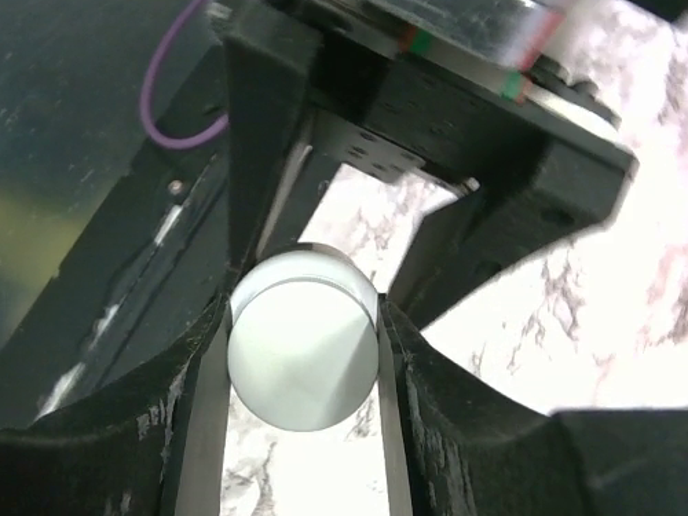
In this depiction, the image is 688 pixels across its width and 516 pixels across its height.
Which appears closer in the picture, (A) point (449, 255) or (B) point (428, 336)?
(A) point (449, 255)

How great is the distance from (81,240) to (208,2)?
0.250 m

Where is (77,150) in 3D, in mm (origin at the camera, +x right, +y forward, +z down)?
(-231, 459, -93)

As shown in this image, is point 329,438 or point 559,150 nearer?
point 559,150

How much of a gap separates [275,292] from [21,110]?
0.452 meters

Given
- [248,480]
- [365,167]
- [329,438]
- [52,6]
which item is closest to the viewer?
[248,480]

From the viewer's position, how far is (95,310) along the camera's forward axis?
42.3cm

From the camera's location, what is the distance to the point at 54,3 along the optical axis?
498 mm

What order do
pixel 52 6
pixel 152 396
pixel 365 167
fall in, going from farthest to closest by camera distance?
pixel 52 6 > pixel 365 167 > pixel 152 396

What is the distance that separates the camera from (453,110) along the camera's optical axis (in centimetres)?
12.9

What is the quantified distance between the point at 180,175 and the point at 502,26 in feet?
1.365

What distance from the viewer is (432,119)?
0.137 metres

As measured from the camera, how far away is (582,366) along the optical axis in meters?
0.416

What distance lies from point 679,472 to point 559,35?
0.101 metres

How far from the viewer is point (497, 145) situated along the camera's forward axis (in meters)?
0.135

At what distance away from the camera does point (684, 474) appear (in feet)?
0.106

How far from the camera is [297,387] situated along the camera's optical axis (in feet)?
0.452

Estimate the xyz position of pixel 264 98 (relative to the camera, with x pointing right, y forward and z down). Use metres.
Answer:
(-0.019, 0.127, -0.038)

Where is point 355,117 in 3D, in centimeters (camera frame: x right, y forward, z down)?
(0.4, 16.5, -4.3)

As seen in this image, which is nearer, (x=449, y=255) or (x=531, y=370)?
(x=449, y=255)

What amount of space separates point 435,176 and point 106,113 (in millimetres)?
377

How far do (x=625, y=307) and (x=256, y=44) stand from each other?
404mm

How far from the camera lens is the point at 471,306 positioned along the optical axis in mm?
427
